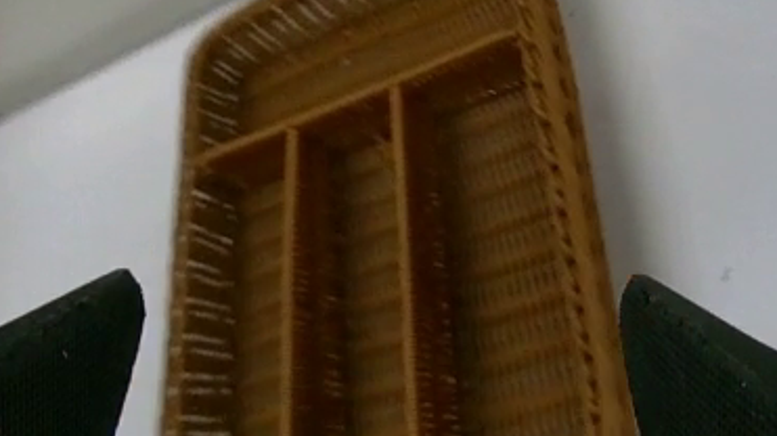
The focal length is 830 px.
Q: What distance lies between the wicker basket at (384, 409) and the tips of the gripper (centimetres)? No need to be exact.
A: Close to 37 centimetres.
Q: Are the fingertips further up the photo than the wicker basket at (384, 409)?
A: Yes.
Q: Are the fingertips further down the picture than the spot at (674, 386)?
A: No.
